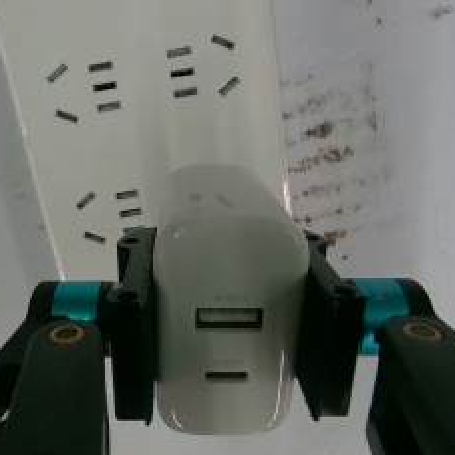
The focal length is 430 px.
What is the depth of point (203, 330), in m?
0.09
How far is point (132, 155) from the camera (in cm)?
14.4
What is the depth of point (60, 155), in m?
0.14
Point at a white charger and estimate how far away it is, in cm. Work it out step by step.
Location: (229, 255)
Opposite edges: (157, 300), (303, 300)
Apparent size = 303 - 157 = 146 px
True size ≈ 3.0 cm
Distance from the camera = focal length * true size / apparent size = 430 * 3.0 / 146 = 8.8 cm
